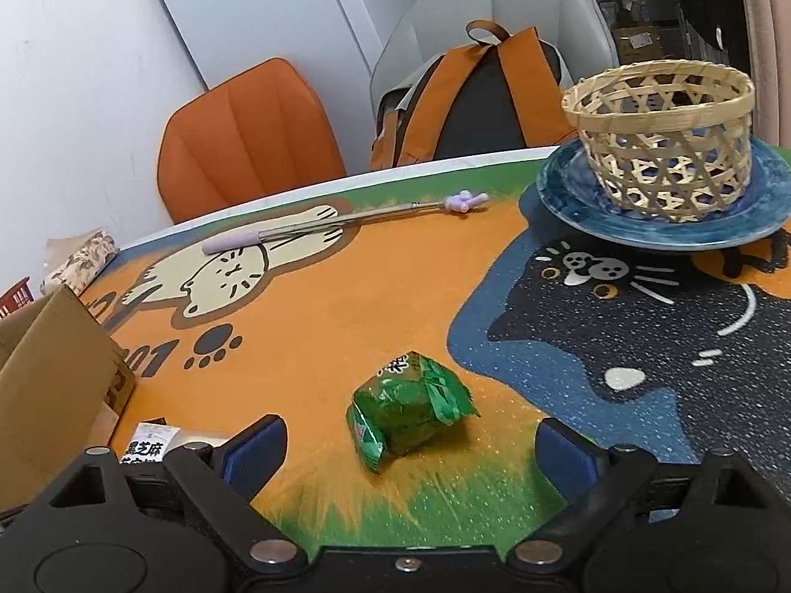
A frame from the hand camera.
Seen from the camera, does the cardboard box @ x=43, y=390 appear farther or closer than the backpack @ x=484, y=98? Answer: closer
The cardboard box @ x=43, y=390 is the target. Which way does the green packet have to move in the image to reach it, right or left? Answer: left
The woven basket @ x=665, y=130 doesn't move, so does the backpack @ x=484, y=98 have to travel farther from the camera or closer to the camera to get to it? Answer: closer
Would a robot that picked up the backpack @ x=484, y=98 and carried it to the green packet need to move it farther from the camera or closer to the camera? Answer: closer
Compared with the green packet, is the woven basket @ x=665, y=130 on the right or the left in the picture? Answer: right
